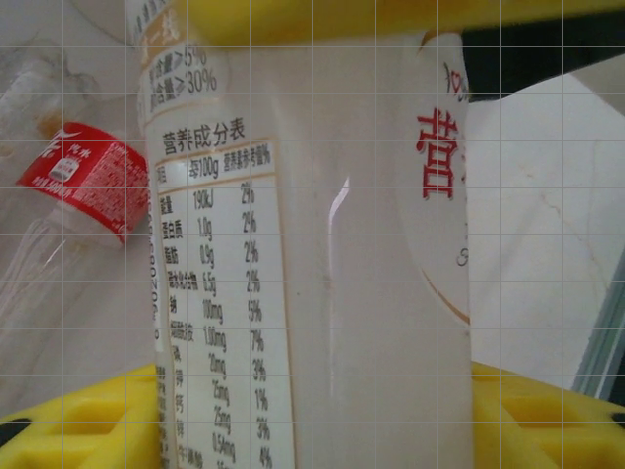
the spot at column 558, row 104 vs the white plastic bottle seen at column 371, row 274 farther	spot at column 558, row 104
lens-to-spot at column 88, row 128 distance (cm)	20.8
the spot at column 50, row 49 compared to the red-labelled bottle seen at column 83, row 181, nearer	red-labelled bottle seen at column 83, row 181
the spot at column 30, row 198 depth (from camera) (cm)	19.2
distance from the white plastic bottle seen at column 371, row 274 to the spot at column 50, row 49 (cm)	34.4
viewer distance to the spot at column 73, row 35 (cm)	29.8
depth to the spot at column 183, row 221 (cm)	6.1
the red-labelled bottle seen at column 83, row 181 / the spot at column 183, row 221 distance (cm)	16.9
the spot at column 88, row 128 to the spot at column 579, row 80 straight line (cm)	51.3
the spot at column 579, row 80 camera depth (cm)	44.7
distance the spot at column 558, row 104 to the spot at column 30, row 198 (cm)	48.8
